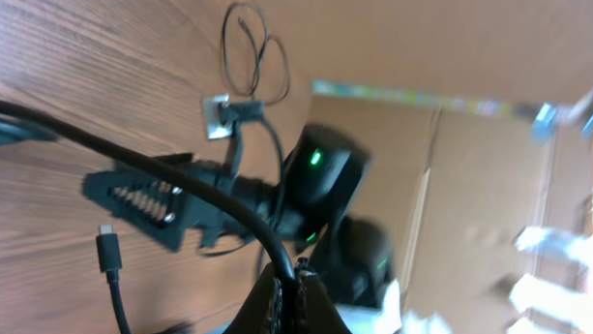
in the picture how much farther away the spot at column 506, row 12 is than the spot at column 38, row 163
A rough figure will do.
220 millimetres

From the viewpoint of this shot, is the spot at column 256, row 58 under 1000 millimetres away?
yes

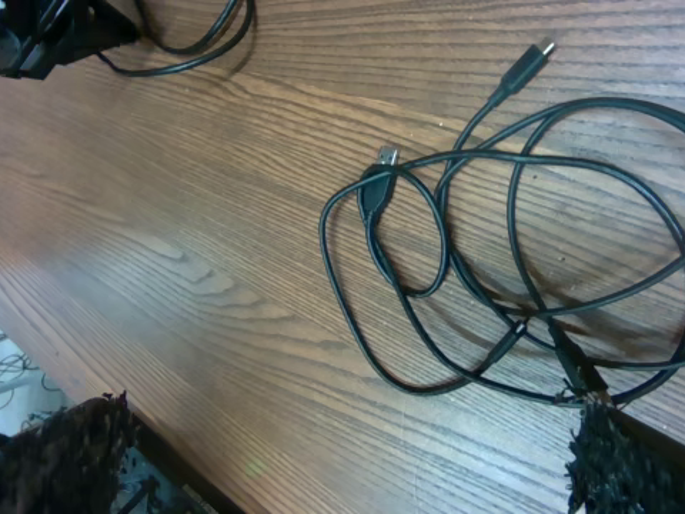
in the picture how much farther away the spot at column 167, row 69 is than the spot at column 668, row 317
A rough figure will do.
178 millimetres

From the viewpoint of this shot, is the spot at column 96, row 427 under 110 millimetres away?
yes

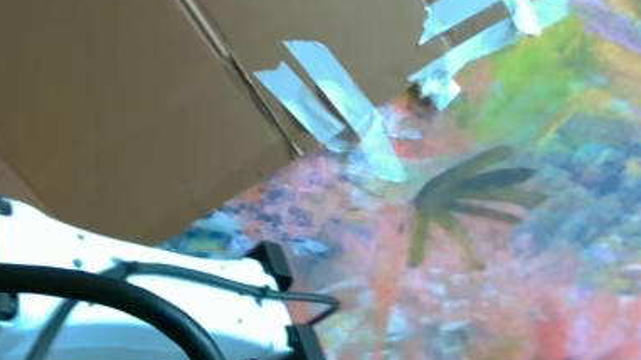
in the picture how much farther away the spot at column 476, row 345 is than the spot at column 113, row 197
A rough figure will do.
254 millimetres

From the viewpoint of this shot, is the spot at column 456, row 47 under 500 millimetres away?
no

